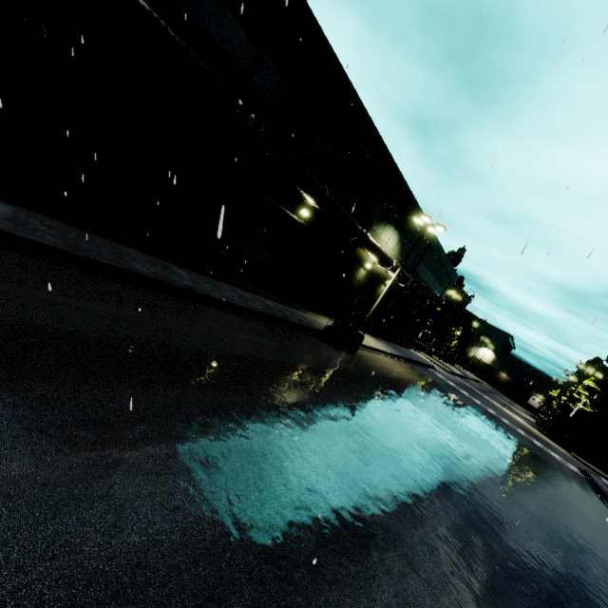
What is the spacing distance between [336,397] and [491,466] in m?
7.84

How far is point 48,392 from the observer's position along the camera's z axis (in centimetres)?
379

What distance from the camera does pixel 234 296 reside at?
12.4 meters

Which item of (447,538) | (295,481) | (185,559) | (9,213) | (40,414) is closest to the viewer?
(185,559)

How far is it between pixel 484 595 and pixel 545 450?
2890cm

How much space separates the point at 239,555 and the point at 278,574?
0.49 m

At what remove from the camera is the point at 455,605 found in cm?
438

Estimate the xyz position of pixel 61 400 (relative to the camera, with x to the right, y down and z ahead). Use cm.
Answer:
(-303, 120, 379)

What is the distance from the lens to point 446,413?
1652 cm

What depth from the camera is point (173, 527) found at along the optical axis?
3.17m

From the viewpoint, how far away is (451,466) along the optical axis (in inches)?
374

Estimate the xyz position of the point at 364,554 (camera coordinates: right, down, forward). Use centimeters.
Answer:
(85, 353, 429)

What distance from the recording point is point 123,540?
2814 mm

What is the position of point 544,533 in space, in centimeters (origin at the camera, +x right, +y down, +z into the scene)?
(699, 666, 883)

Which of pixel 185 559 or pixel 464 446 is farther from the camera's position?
pixel 464 446

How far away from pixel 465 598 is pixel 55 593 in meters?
5.45

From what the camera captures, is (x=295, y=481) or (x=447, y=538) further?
(x=447, y=538)

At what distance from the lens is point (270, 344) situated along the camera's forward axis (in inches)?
408

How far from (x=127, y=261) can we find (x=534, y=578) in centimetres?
1243

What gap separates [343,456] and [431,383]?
2047 cm

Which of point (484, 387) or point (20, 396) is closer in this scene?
point (20, 396)

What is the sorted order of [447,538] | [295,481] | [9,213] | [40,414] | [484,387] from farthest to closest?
1. [484,387]
2. [9,213]
3. [447,538]
4. [295,481]
5. [40,414]

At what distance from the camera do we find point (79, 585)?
2.38 metres
